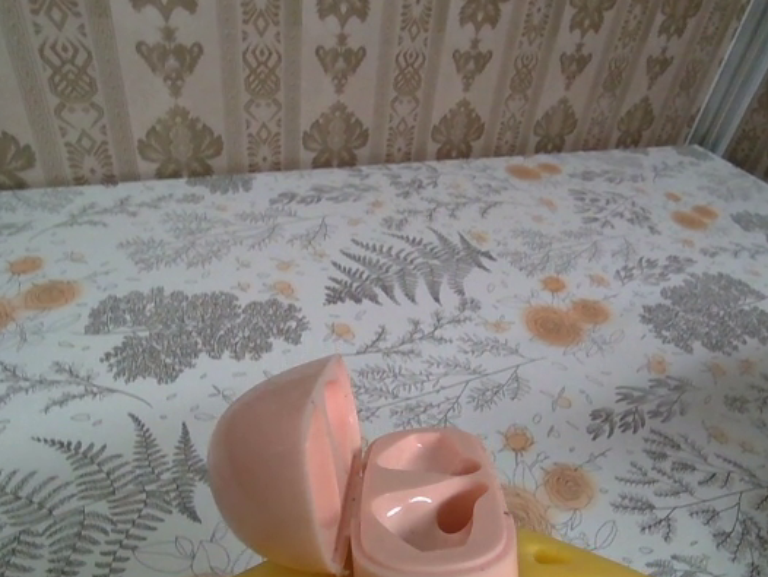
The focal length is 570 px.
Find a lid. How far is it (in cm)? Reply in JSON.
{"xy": [285, 444], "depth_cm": 6.3}
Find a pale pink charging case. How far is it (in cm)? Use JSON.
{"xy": [418, 510], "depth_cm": 7.9}
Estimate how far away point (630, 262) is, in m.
0.51
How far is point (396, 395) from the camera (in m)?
0.34
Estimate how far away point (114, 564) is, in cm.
23.7
